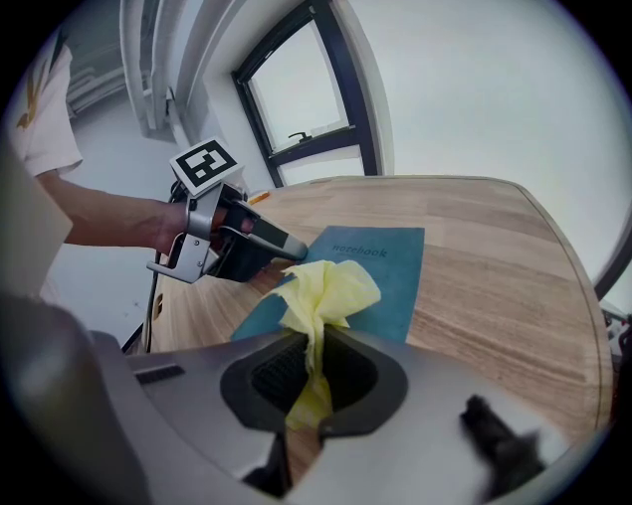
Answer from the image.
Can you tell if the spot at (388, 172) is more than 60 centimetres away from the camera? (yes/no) yes
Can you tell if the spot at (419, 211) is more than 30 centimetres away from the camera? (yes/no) no
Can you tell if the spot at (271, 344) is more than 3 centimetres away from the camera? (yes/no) yes
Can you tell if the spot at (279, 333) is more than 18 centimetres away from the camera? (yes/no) no
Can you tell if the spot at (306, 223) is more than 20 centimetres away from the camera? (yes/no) yes
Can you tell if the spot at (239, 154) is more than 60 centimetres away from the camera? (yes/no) yes
